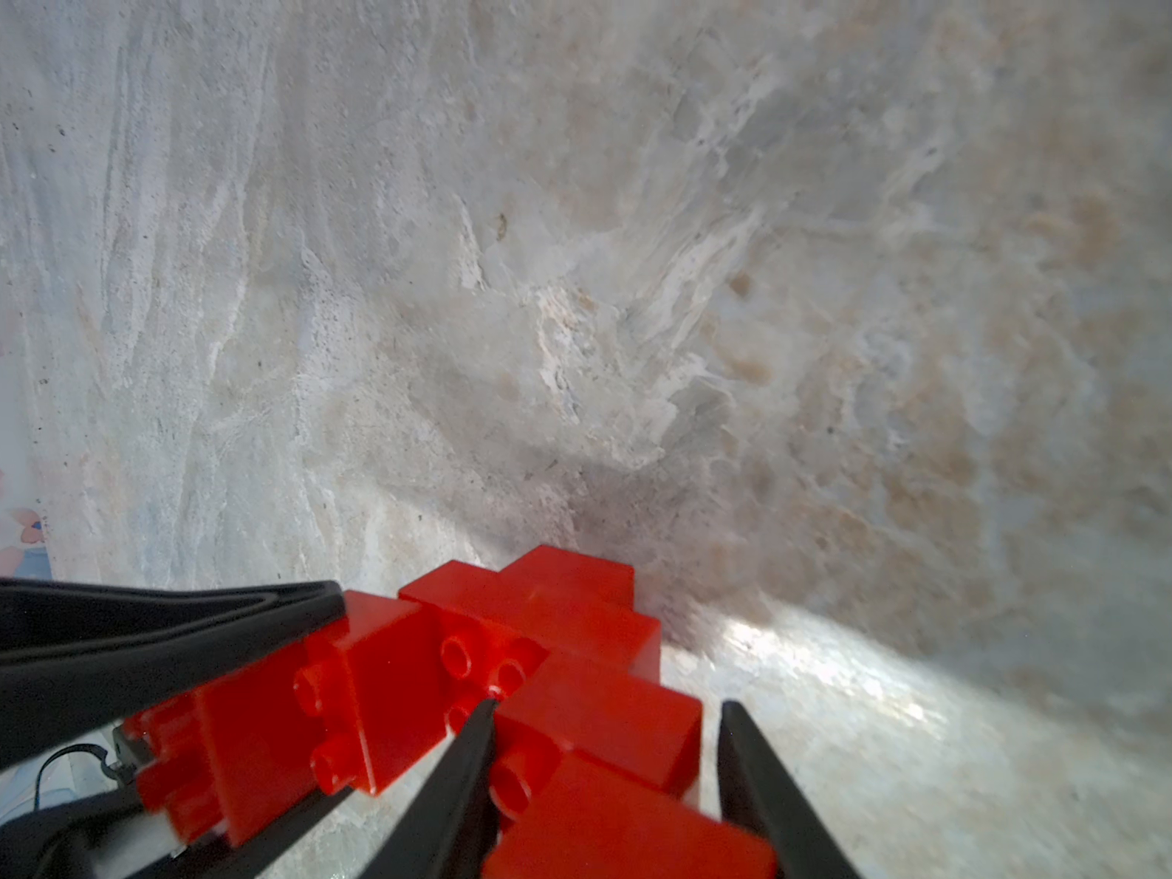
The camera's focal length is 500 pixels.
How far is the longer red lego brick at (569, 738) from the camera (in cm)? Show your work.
Actual size ≈ 3.3 cm
Edge pixels: (497, 734), (700, 746)
Size in the image = sqrt((700 - 497)^2 + (746 - 734)^2) = 203 px
Depth = focal length * actual size / size in the image = 500 * 3.3 / 203 = 8.1 cm
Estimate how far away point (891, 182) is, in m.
0.09
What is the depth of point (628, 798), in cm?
6.8
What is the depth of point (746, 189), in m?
0.10
